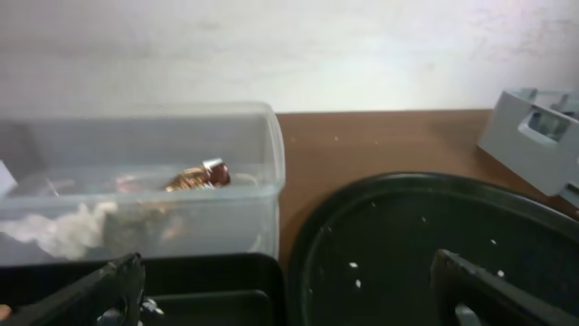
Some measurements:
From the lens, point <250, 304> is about 254 mm away.
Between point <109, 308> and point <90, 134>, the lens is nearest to point <109, 308>.
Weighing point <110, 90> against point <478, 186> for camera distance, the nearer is point <478, 186>.
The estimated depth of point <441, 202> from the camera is 381 mm.
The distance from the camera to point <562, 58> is 642 mm.
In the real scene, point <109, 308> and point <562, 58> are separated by 901 mm, point to point.
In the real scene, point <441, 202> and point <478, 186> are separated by 56 mm, point to point.
